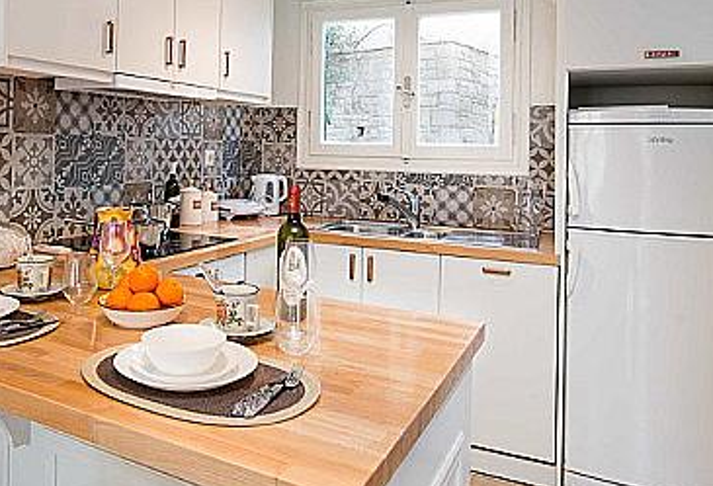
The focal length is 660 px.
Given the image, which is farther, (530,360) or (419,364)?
(530,360)

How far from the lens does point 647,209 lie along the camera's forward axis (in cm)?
261

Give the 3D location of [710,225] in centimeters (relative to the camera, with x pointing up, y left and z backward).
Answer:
(8, -124, -256)

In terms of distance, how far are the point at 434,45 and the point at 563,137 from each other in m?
1.14

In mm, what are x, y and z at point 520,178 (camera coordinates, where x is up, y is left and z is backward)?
(336, -803, -3452)

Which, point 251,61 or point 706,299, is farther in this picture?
point 251,61

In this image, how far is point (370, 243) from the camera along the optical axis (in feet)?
10.0

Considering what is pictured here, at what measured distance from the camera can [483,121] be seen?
351 cm

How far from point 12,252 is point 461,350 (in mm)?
1449

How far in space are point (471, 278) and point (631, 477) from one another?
0.91 m

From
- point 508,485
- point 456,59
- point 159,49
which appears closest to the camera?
point 159,49

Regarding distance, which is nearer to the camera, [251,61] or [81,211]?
[81,211]

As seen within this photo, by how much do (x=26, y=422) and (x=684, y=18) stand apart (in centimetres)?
250

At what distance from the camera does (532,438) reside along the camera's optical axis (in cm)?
288

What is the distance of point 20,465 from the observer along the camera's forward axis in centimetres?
140

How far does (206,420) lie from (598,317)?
2.08m

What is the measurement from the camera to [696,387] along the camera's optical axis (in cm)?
264

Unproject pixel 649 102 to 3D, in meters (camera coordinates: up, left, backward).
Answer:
(0.66, -1.33, -3.23)

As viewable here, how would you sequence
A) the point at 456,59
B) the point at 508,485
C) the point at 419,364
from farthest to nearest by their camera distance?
the point at 456,59, the point at 508,485, the point at 419,364

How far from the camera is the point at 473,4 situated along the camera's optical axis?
3444 millimetres

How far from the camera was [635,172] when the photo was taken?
2607 millimetres

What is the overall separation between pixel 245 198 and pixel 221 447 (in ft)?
10.4

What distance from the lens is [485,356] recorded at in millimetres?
2923
